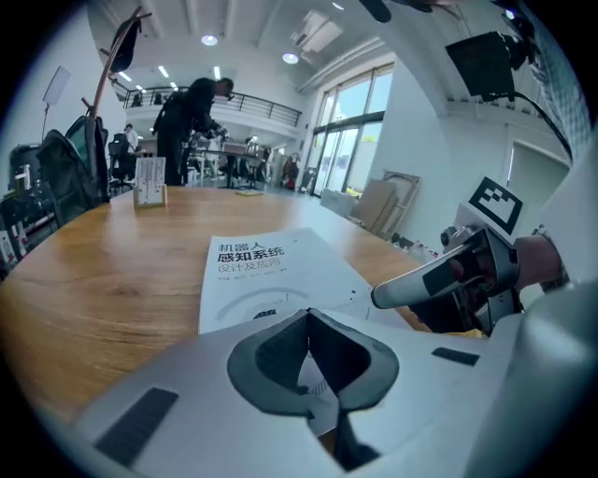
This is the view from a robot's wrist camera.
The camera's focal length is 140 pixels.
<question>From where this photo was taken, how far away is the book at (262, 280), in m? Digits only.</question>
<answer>0.160</answer>
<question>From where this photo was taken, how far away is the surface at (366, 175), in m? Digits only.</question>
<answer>3.061</answer>
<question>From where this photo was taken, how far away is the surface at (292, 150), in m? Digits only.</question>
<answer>5.212</answer>
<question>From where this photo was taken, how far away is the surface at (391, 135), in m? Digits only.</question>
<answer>2.155</answer>
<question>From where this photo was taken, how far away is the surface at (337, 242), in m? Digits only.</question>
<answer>0.359</answer>
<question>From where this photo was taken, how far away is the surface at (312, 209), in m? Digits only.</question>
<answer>0.661</answer>
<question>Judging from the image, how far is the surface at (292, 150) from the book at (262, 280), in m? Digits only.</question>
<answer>6.253</answer>
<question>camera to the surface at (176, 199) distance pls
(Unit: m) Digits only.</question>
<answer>0.381</answer>
